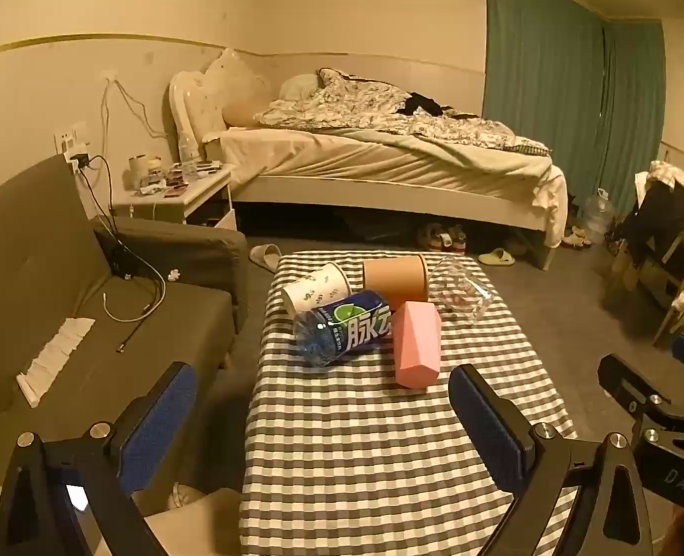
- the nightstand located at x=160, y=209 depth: 940 millimeters
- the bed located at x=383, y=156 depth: 1355 millimeters
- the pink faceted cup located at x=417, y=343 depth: 341 millimeters
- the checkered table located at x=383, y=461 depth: 273 millimeters
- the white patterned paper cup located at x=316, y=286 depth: 409 millimeters
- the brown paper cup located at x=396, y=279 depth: 420 millimeters
